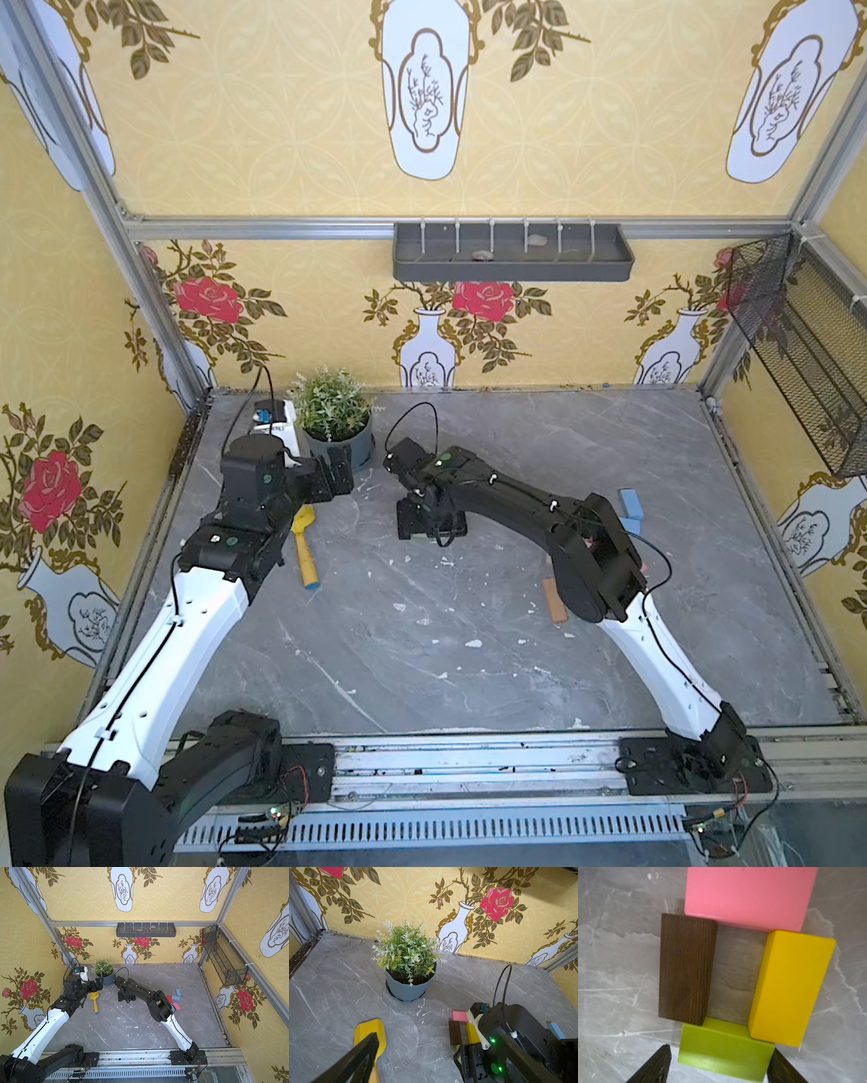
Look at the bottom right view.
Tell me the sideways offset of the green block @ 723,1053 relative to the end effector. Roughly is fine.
5mm to the right
